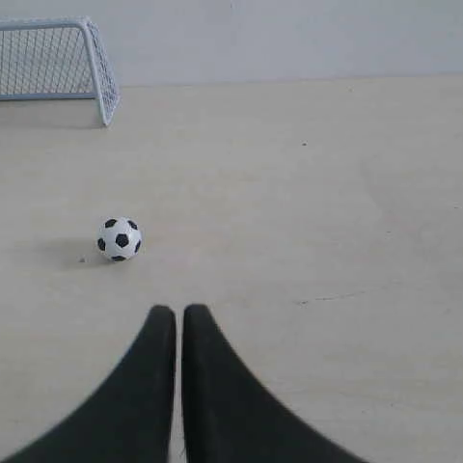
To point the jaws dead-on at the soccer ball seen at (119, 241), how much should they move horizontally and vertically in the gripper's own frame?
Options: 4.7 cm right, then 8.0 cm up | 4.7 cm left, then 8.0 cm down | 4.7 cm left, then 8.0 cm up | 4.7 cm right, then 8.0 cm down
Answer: 4.7 cm left, then 8.0 cm down
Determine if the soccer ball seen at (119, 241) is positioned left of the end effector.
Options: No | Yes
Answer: Yes
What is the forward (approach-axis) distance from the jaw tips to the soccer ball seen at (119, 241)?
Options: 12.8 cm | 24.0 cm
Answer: 24.0 cm
